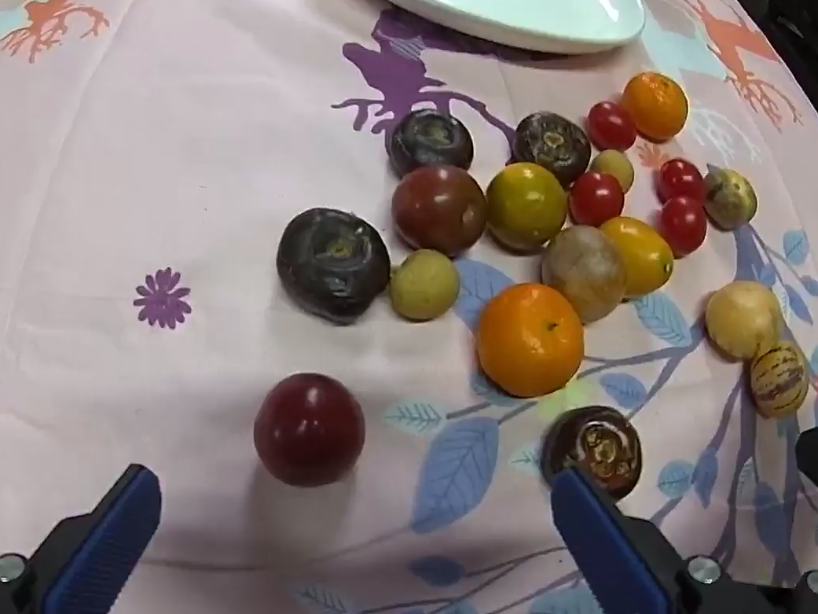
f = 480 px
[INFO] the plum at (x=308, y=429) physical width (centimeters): 3.8
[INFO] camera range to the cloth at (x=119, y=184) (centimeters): 21.5
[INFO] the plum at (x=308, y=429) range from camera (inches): 6.0
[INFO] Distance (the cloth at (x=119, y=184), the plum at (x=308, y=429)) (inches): 6.3
